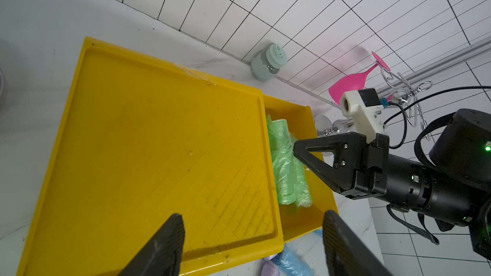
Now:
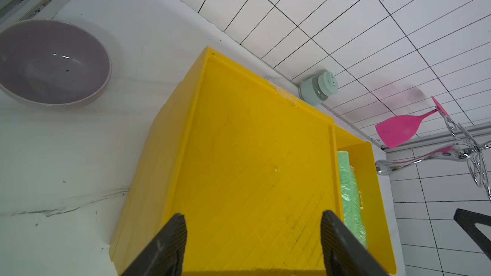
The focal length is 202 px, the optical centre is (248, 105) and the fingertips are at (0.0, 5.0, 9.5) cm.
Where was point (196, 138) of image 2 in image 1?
[76, 139]
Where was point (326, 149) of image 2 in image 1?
[255, 122]
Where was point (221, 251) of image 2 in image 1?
[120, 249]
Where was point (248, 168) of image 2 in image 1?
[154, 159]
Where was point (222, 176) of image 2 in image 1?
[117, 172]
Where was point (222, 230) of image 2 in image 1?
[120, 227]
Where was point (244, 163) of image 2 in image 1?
[147, 154]
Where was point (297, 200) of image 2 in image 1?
[219, 178]
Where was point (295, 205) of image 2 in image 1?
[217, 183]
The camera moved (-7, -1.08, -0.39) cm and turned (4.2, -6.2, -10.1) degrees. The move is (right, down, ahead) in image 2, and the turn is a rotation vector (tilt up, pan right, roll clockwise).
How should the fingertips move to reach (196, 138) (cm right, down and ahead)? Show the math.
Match in image 1: (76, 139)
Lens distortion: small
Without the rotation = (76, 139) rotated by (-4.2, 6.2, 10.1) degrees = (105, 124)
Disparity in x = 105 − 196 = -91 px
Pixels from centre = 105 − 248 = -143 px
Depth = (focal length × move right − pixels from centre × move ahead) ÷ disparity = (202 × (-7) − (-143) × (-0.39)) ÷ (-91) = (-1414 − 55.77) ÷ (-91) = -1469.77 ÷ (-91) = 16.2 cm
Right of the camera ≈ -4.1 cm
Down from the camera ≈ 2.5 cm
From the fingertips = (right, down, depth) − fingertips = (-4.1, 2.5, 16.2) − (0.0, 5.0, 9.5) = (-4.1, -2.5, 6.7) cm
If I closed now, would that point be between the fingertips? no
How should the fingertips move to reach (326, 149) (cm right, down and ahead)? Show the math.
Match in image 1: (255, 122)
Lens distortion: small
Without the rotation = (255, 122) rotated by (-4.2, 6.2, 10.1) degrees = (273, 140)
Disparity in x = 273 − 326 = -53 px
Pixels from centre = 273 − 248 = 25 px
Depth = (focal length × move right − pixels from centre × move ahead) ÷ disparity = (202 × (-7) − 25 × (-0.39)) ÷ (-53) = (-1414 − (-9.75)) ÷ (-53) = -1404.25 ÷ (-53) = 26.5 cm
Right of the camera ≈ 10.2 cm
Down from the camera ≈ 5.5 cm
From the fingertips = (right, down, depth) − fingertips = (10.2, 5.5, 26.5) − (0.0, 5.0, 9.5) = (10.2, 0.5, 17.0) cm
If I closed now, would that point be between the fingertips? no
